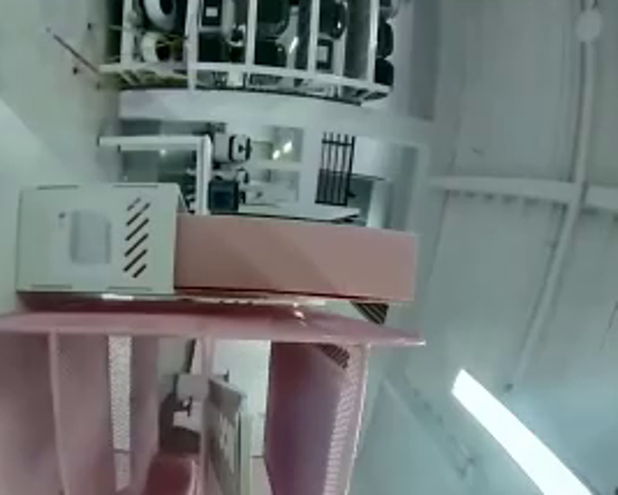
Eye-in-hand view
Question: What is the distance between the camera and the spot at (47, 72)?
A. 1.48 metres B. 14.18 metres C. 6.68 metres D. 3.15 metres
Answer: A.

Question: Who is nearer to the camera, the spot at (163, 278) or the spot at (234, 61)?
A. the spot at (234, 61) B. the spot at (163, 278)
Answer: B.

Question: Measure the straight-line distance from the spot at (207, 100) to the spot at (471, 114).
A. 2.23 metres B. 4.87 metres
Answer: A.

Question: The spot at (431, 493) — depth?
A. 0.55 metres B. 2.61 metres C. 1.55 metres D. 0.92 metres
Answer: B.

Question: Which object has the greater depth, the spot at (207, 100) or the spot at (431, 274)?
A. the spot at (207, 100) B. the spot at (431, 274)
Answer: B.

Question: Give me the depth of the spot at (471, 114).
A. 3.13 metres B. 5.26 metres
Answer: A.

